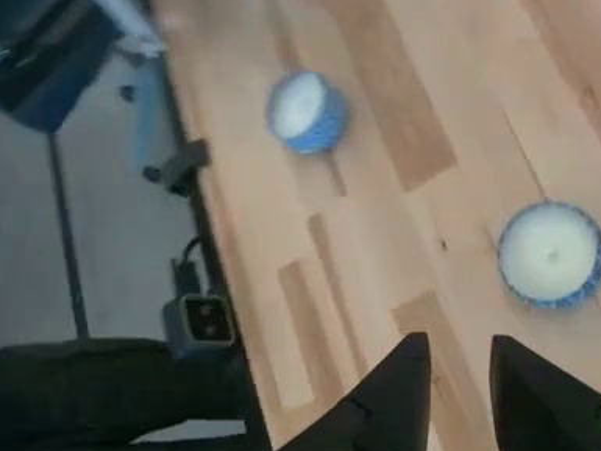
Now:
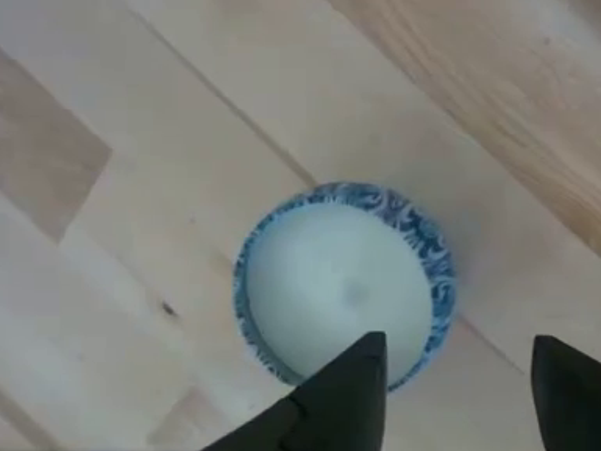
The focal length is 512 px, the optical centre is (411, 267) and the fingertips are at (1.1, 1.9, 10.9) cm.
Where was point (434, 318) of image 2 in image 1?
[589, 277]
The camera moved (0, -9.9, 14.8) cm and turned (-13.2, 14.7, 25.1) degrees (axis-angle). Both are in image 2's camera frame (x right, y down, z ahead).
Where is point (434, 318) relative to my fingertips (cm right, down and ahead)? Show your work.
In image 1: (589, 277)
Lens distortion: small
With the camera's turn undone = (589, 277) rotated by (13.2, -14.7, -25.1) degrees = (421, 115)
Shift in y = 115 - 318 = -203 px
Pixels from centre = 115 - 267 = -152 px
Depth = (focal length * move down - pixels from centre * move ahead) / shift = (512 * (-9.9) - (-152) * 14.8) / (-203) = (-5068.8 - (-2249.6)) / (-203) = -2819.2 / (-203) = 13.9 cm
Right of the camera = (x - centre x) * depth / focal length = (434 - 411) * 13.9 / 512 = 0.6 cm
Down from the camera = (y - centre y) * depth / focal length = (318 - 267) * 13.9 / 512 = 1.4 cm
Offset = (right, down, depth) - fingertips = (0.6, 1.4, 13.9) - (1.1, 1.9, 10.9) = (-0.5, -0.5, 3.0) cm
If I closed now, would that point be between the fingertips? no
